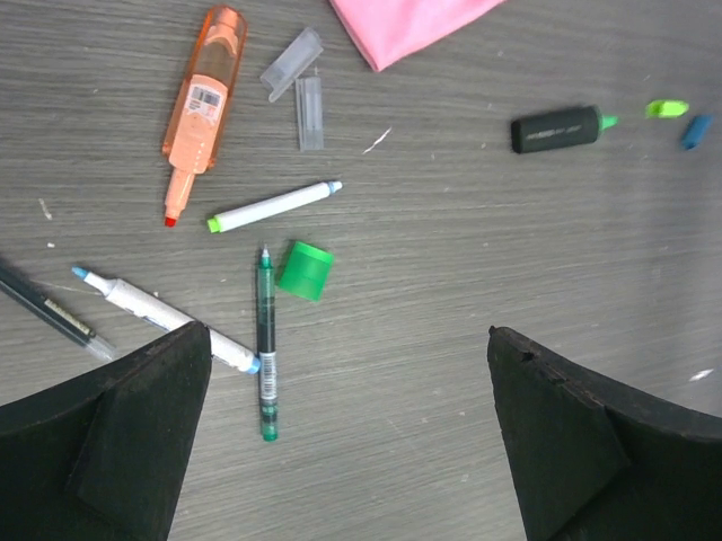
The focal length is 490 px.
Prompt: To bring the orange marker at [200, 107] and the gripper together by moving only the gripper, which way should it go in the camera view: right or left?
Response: left

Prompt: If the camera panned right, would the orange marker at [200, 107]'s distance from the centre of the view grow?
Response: yes

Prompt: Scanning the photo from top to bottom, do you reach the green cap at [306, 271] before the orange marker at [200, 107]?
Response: no

